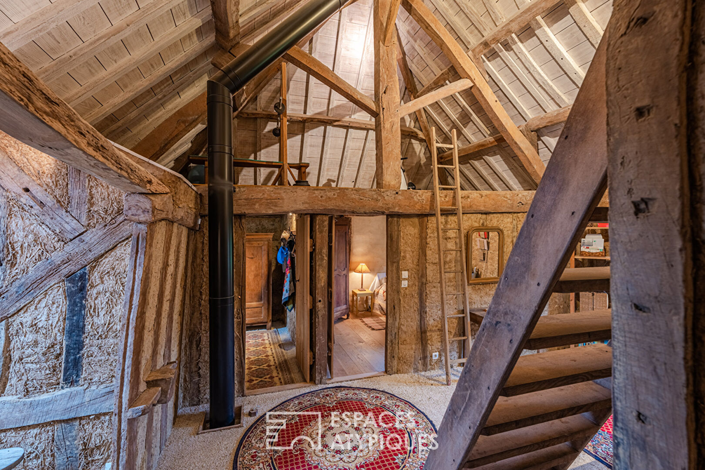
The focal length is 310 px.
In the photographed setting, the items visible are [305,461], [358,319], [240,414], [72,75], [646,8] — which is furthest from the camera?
[358,319]

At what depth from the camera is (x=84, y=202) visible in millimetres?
2059

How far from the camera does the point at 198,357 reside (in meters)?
3.24

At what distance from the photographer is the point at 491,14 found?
3.50m

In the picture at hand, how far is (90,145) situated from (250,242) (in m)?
4.58

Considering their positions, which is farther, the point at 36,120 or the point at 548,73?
the point at 548,73

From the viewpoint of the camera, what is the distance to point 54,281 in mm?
1967

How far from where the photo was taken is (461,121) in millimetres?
4922

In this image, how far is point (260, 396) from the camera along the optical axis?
3439 mm

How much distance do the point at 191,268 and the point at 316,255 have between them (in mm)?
1312

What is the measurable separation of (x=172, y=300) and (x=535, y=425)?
2.69 m

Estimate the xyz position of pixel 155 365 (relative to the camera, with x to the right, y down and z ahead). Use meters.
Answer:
(-1.43, 0.94, 2.24)

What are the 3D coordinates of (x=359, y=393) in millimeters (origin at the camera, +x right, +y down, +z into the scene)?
(80, 1771, 3457)

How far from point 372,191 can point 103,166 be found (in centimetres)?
263

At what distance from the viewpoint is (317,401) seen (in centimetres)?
331

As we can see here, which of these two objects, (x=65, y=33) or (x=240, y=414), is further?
(x=240, y=414)

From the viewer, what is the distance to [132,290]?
196 centimetres

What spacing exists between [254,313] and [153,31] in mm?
4621

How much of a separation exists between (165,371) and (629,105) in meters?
2.74

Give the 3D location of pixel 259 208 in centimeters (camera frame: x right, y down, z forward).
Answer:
(-98, -28, 328)

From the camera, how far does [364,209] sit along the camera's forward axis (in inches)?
142

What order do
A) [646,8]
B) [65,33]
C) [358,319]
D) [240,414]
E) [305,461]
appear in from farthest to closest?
[358,319] > [240,414] > [305,461] > [65,33] > [646,8]
